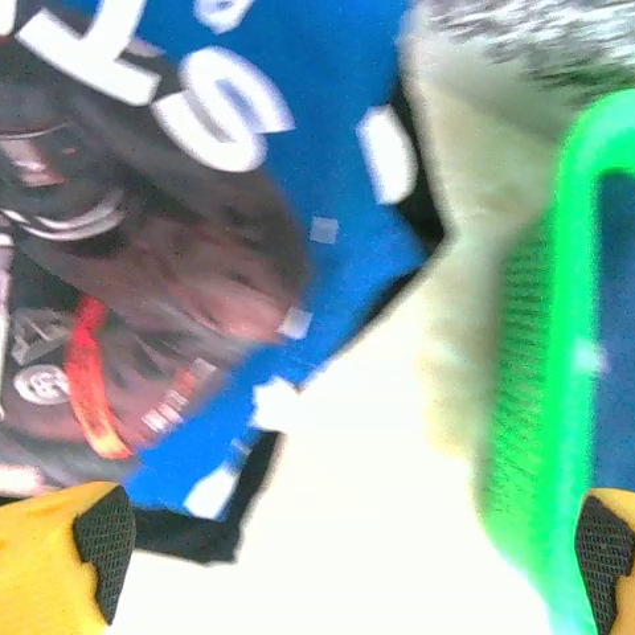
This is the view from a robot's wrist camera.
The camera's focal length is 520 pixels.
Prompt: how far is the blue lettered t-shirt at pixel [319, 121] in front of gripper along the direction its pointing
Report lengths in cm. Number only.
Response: 8.6

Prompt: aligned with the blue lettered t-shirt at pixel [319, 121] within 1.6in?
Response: No

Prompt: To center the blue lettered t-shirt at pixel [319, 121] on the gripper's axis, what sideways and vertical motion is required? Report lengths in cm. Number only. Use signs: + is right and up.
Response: -1.0, 5.9

